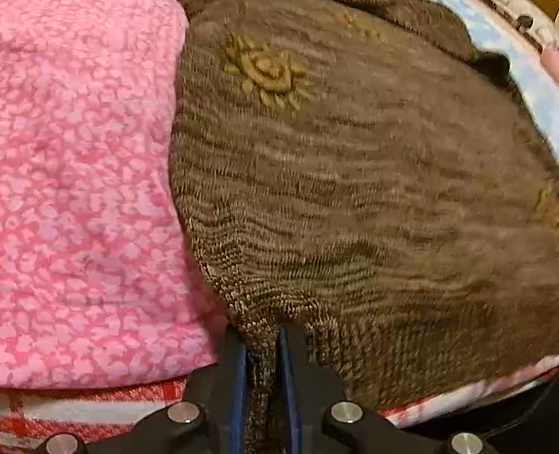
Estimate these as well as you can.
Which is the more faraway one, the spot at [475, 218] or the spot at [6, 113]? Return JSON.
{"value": "spot at [475, 218]"}
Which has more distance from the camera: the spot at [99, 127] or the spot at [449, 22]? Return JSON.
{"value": "spot at [449, 22]"}
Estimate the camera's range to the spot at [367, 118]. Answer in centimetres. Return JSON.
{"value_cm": 21.2}
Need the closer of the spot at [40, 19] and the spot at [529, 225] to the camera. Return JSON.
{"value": "spot at [40, 19]"}
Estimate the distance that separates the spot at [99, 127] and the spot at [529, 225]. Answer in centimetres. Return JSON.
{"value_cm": 27.4}
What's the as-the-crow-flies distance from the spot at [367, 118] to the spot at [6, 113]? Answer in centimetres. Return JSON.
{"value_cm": 17.8}
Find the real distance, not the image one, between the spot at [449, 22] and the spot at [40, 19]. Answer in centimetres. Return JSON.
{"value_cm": 49.8}
